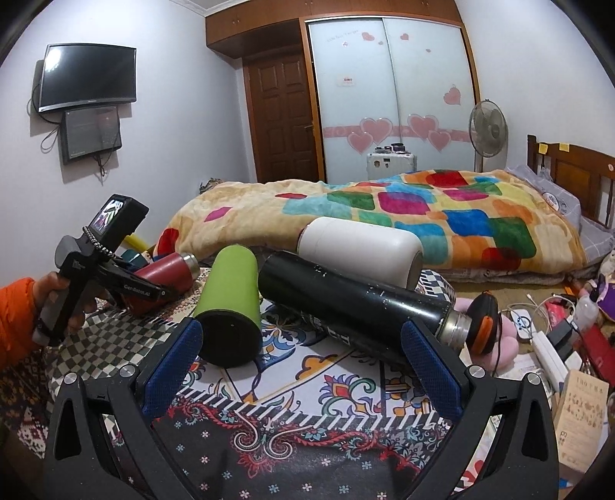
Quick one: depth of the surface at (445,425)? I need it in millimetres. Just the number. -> 112
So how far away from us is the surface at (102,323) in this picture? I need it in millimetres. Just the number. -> 259
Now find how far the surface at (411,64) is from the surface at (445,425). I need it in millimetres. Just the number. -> 2350
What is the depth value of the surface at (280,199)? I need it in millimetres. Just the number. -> 684
